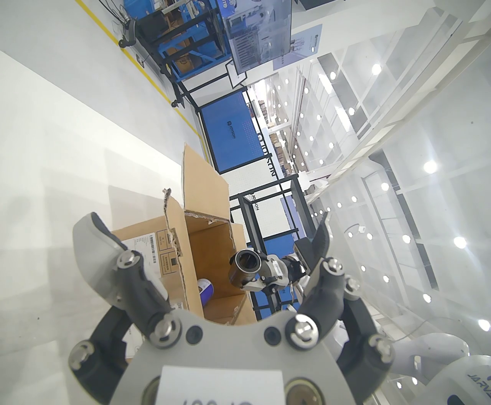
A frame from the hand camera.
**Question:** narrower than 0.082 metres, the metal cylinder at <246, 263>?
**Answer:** Yes

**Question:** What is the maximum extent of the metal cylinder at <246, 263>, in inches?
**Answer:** 3.0 inches

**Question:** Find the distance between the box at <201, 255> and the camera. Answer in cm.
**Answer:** 53.4 centimetres

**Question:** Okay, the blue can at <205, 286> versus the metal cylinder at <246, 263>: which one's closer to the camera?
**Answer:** The metal cylinder

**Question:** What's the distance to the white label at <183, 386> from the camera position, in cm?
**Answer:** 4.6 centimetres

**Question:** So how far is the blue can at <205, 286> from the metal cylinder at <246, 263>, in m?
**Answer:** 0.190 metres

